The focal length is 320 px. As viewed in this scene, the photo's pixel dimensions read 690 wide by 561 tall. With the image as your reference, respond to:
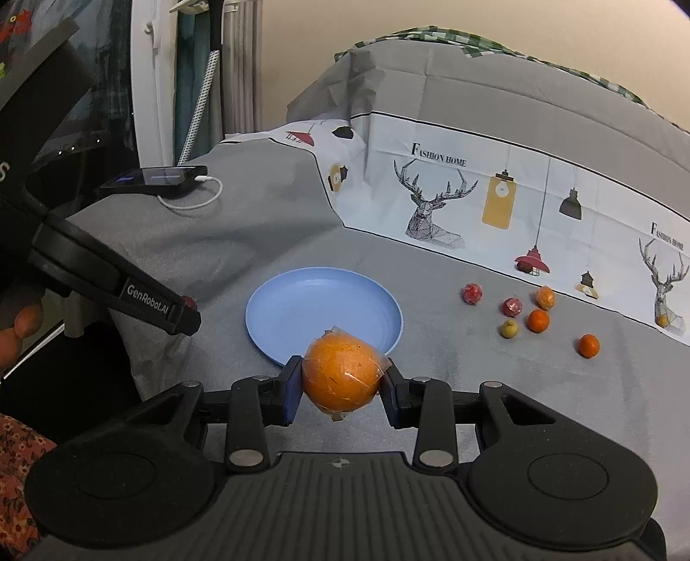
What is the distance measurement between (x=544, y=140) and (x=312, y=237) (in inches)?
21.95

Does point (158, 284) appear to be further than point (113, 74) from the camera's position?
No

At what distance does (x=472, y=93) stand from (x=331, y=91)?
0.39m

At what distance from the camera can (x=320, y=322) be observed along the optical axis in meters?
0.42

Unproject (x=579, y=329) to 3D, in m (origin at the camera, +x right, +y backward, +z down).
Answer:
(0.405, -0.442, 0.070)

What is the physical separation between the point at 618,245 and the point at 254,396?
0.78 meters

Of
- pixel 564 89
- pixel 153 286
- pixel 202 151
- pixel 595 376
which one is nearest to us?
pixel 153 286

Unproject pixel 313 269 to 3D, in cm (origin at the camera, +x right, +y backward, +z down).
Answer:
(-4.6, -48.2, -2.8)

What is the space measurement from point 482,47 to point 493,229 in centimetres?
47.5

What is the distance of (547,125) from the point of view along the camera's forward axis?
54.9cm

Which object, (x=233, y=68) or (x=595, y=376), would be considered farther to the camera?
(x=233, y=68)

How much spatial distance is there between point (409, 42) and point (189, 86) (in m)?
0.67

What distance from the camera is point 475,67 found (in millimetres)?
575

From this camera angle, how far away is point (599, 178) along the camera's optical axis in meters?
0.52

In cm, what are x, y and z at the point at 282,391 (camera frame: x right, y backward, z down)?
(-2.0, -9.9, 3.3)

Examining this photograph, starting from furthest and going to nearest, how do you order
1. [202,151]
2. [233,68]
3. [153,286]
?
1. [202,151]
2. [233,68]
3. [153,286]

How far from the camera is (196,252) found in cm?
36.1

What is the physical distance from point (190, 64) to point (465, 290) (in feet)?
3.27

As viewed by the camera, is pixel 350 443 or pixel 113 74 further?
pixel 113 74

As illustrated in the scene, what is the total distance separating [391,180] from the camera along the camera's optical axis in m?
0.70

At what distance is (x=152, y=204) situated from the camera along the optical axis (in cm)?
33.4

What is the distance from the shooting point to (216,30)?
589 millimetres

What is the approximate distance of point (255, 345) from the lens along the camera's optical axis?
37.6cm
